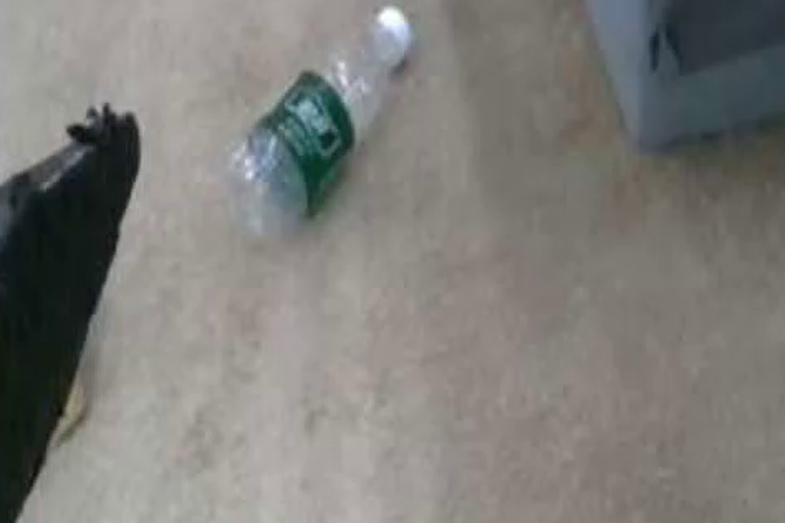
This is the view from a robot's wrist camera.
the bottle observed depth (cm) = 57.6
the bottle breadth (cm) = 6.1
